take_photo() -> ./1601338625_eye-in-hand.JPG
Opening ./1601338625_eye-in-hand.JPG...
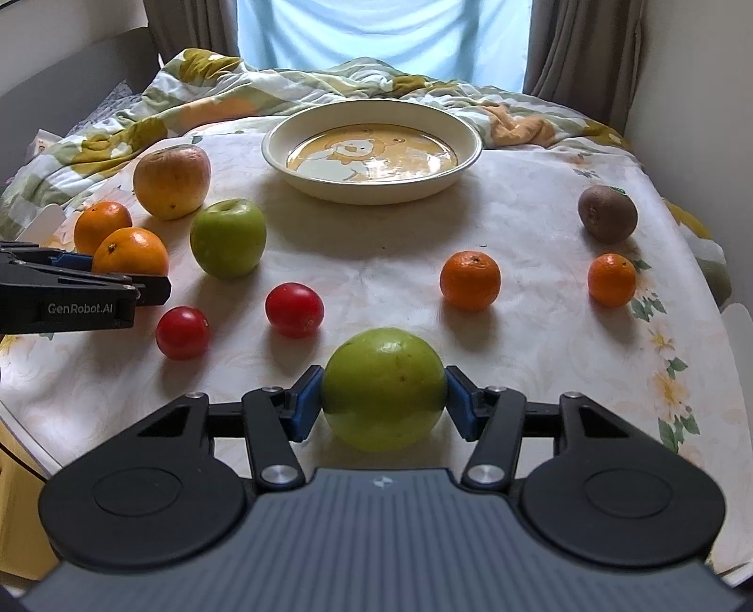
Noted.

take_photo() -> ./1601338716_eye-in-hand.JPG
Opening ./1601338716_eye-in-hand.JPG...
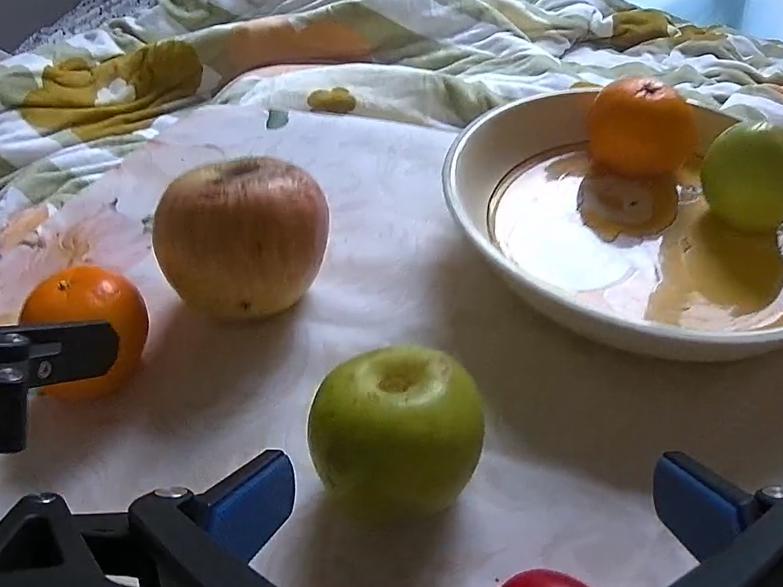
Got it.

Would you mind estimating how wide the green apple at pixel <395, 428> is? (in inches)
Around 1.9in across.
